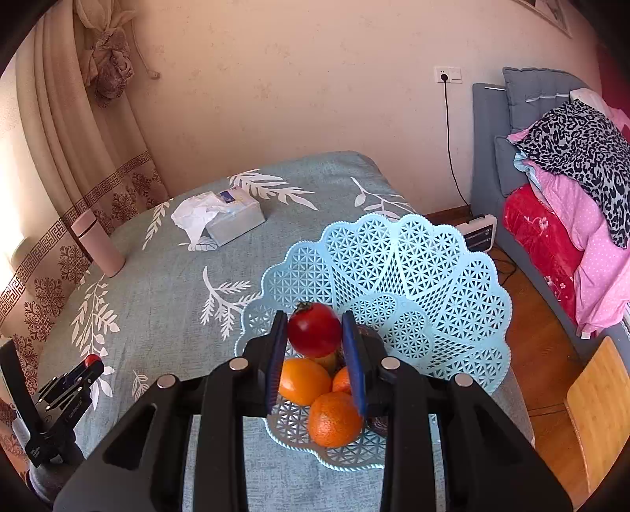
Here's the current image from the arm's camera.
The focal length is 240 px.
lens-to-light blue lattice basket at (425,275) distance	0.21 m
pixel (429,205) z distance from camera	1.34 m
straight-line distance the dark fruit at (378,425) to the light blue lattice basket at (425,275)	0.14 m
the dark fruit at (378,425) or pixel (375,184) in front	the dark fruit at (378,425)
